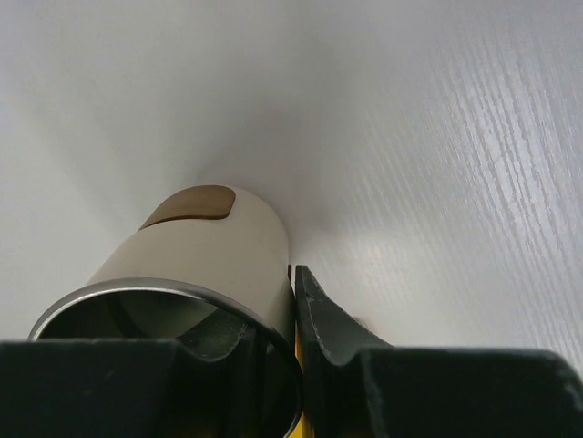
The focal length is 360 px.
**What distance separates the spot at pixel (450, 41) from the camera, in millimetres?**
128

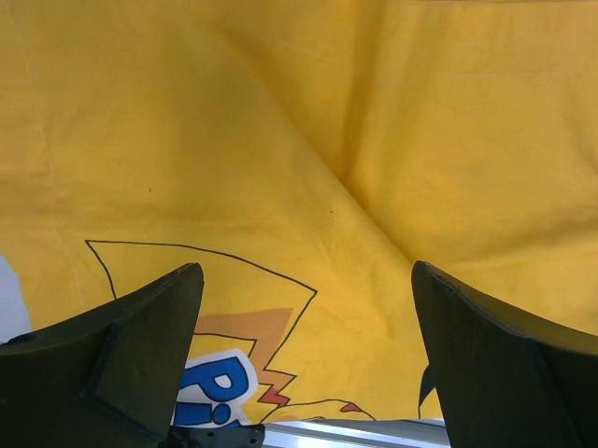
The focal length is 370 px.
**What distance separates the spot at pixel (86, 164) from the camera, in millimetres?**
243

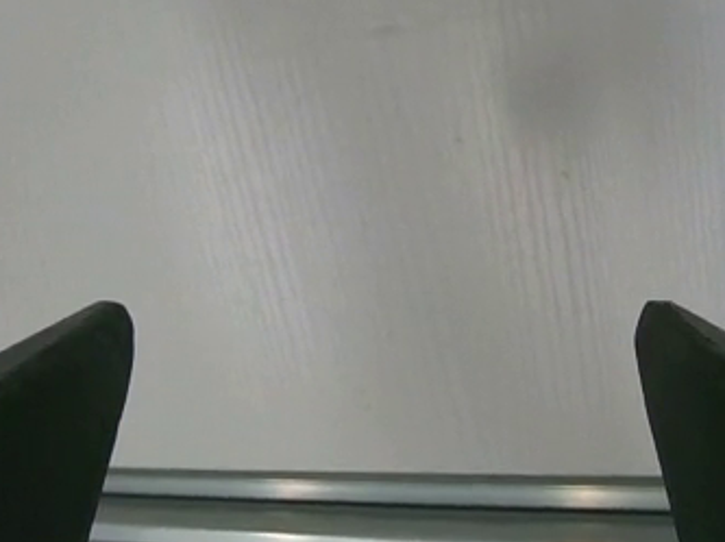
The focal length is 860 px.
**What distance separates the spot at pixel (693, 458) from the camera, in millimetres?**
122

